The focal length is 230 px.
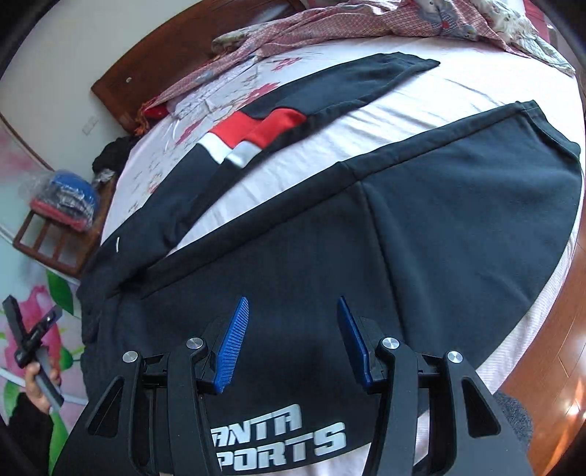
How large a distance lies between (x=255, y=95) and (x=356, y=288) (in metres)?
0.512

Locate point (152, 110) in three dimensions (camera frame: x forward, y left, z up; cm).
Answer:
(95.4, 81.9, 78.5)

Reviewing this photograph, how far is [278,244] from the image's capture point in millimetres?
192

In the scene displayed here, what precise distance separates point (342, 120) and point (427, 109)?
116 mm

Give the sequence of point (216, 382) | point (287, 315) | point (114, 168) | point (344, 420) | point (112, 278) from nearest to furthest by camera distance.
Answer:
1. point (216, 382)
2. point (344, 420)
3. point (287, 315)
4. point (112, 278)
5. point (114, 168)

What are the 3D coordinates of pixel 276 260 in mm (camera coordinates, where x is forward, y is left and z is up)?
(186, 13, -12)

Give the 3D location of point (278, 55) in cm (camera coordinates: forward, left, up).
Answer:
(64.9, 5.7, 73.7)

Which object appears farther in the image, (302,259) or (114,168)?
(114,168)

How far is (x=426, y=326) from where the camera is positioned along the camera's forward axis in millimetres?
117

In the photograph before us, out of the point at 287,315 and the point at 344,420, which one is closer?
the point at 344,420

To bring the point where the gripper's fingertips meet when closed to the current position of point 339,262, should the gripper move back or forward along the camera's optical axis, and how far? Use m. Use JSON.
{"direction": "forward", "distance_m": 0.034}

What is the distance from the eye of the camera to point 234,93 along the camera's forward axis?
547 millimetres

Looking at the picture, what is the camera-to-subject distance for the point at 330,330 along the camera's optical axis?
0.146m

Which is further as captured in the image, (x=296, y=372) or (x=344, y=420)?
(x=296, y=372)

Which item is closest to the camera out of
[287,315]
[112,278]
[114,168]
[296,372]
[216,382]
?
[216,382]

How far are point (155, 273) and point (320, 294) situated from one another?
8.11 inches

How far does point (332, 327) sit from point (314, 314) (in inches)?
0.64

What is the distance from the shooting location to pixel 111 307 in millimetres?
215

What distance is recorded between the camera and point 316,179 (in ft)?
0.638

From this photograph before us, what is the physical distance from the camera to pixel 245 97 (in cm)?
47.6

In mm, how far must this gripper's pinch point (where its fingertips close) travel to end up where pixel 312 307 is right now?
32

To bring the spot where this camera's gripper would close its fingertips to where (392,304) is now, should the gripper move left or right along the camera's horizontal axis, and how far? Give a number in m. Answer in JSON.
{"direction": "right", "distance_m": 0.063}

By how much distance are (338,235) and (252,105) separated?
31.9cm

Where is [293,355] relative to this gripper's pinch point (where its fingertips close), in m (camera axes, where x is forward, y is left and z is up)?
(0.019, 0.001, -0.042)

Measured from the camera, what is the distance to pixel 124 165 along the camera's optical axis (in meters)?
1.065

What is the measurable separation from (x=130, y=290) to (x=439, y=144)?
40.4 centimetres

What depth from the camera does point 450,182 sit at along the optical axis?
14.7cm
